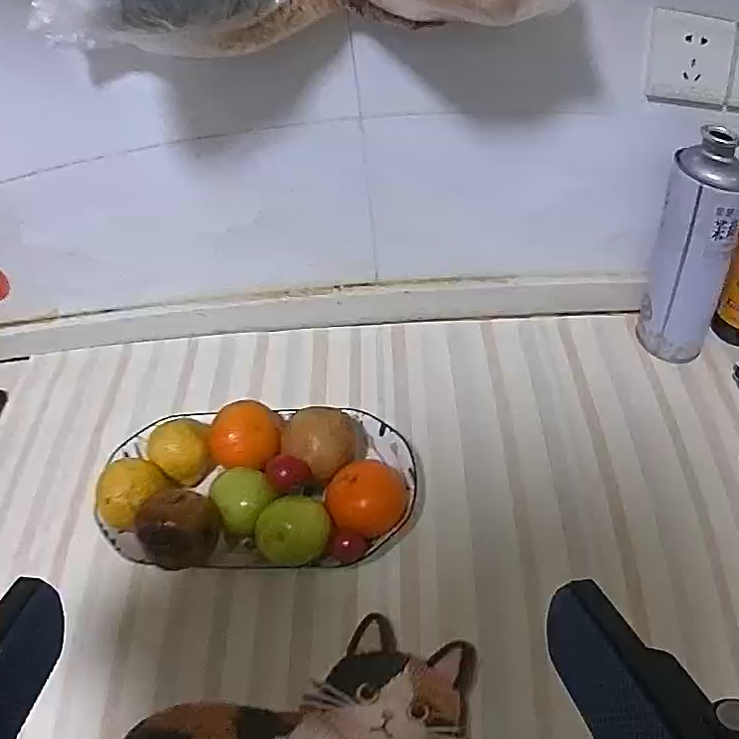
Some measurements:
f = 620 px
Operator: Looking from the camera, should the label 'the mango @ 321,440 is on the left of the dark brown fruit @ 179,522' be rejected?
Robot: Yes
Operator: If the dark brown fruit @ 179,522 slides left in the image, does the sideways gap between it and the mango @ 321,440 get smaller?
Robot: No
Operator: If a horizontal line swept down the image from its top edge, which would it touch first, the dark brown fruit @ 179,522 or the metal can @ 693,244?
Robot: The metal can
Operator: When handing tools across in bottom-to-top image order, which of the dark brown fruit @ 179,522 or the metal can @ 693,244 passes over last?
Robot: The metal can
